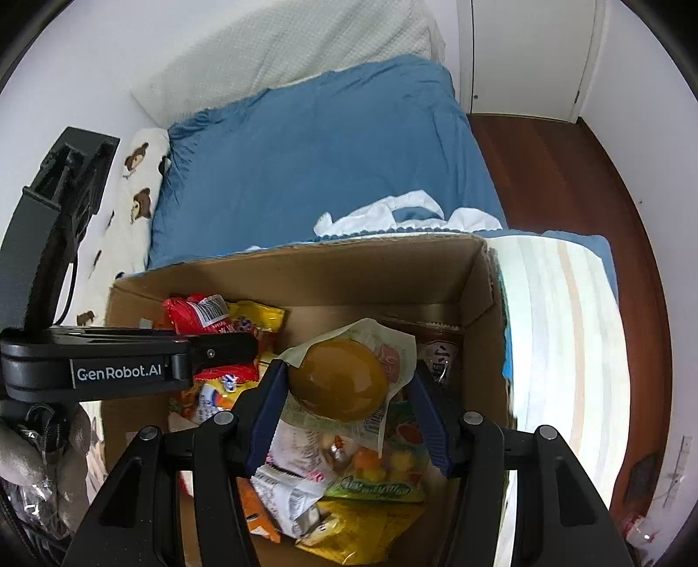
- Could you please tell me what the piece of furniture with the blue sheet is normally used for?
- Sleeping or resting
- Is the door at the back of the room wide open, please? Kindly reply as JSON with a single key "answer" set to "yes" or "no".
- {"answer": "no"}
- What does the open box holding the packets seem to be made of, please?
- It seems to be made of brown cardboard.
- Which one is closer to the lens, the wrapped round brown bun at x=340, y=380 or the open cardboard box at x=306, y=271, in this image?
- the wrapped round brown bun
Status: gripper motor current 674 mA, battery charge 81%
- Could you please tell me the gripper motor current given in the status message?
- 674 mA
